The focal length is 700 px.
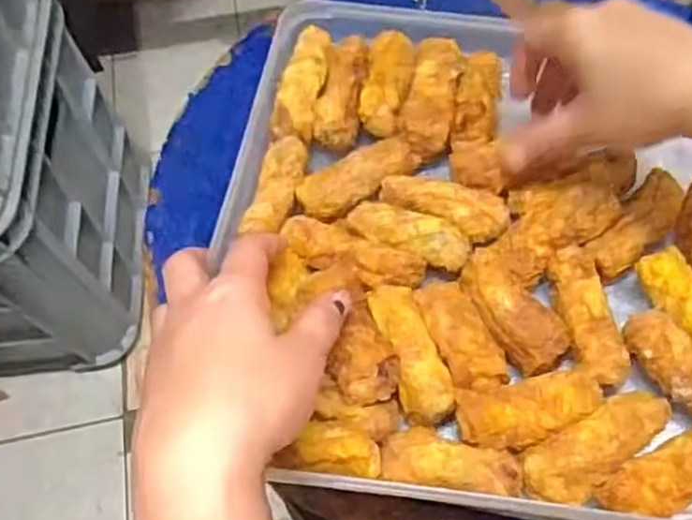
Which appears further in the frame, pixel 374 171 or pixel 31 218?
pixel 31 218

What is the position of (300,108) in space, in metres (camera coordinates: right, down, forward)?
(-0.025, -0.091, 0.446)

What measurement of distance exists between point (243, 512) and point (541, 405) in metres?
0.164

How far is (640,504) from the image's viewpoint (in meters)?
0.307

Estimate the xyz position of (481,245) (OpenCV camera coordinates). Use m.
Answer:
(0.080, -0.009, 0.401)

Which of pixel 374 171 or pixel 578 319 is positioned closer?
pixel 578 319

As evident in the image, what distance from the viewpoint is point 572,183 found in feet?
1.281

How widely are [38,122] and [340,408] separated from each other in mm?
558

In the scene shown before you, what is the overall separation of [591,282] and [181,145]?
32.4 cm

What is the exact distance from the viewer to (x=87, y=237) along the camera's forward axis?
0.861 m

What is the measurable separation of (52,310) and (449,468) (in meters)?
0.617

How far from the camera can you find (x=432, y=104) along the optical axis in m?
0.431

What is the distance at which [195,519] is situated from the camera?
0.248 m

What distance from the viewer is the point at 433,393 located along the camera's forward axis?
34.5 centimetres

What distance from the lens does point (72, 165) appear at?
0.866 meters

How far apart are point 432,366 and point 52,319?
599 millimetres

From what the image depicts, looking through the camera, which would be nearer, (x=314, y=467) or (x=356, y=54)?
(x=314, y=467)

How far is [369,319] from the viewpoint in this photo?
369 millimetres

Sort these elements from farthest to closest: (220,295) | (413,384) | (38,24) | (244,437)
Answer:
(38,24) → (413,384) → (220,295) → (244,437)

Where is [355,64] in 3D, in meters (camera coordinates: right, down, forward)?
(0.009, -0.123, 0.459)

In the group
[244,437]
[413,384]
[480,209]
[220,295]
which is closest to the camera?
[244,437]

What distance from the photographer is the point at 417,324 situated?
0.367 meters

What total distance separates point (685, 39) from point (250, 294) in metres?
0.228
